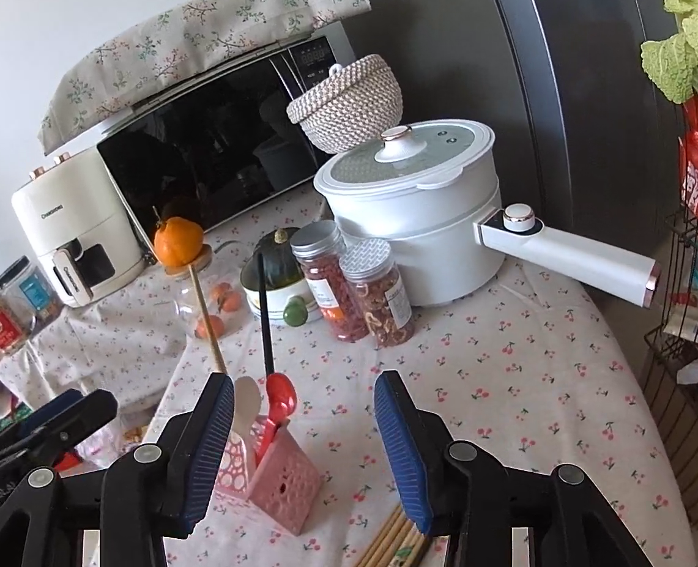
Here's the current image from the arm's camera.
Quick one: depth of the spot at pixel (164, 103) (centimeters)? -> ~51.0 centimeters.
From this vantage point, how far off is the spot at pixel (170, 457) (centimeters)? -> ~7.2 centimeters.
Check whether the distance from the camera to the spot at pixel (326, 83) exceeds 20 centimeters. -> Yes.
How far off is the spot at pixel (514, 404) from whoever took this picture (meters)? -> ~0.325 meters.
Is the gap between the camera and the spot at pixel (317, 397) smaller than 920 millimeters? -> Yes.
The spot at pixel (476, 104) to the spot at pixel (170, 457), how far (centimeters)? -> ~68.9 centimeters.
